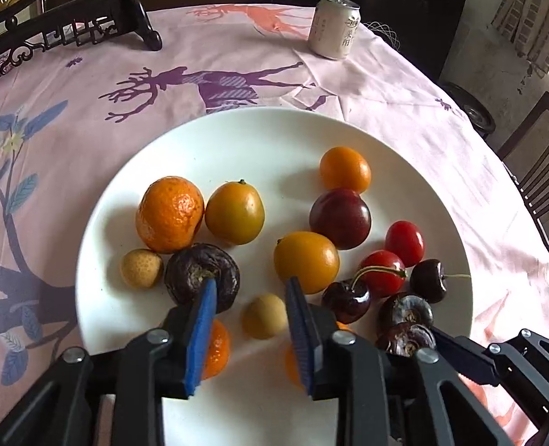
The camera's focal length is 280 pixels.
Can you tell how far the small longan at <263, 317> is from the camera, in inches?
Approximately 5.6 inches.

Let me know the depth of pixel <131, 315>. Give it in inches.
Approximately 5.5 inches.

closest to cam between pixel <297, 442> and pixel <316, 189>?
Pixel <297, 442>.

